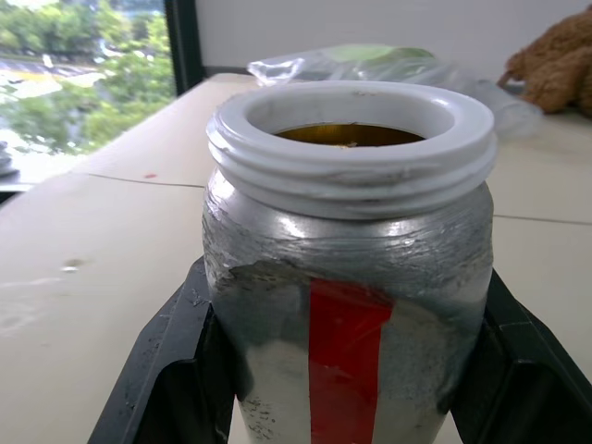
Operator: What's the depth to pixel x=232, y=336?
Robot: About 0.064 metres.
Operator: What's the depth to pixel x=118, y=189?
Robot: About 0.261 metres.
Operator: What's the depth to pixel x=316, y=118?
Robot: About 0.072 metres.
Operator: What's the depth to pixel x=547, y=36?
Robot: About 0.453 metres.
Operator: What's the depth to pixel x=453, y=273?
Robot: About 0.056 metres.
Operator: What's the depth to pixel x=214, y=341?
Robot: About 0.063 metres.
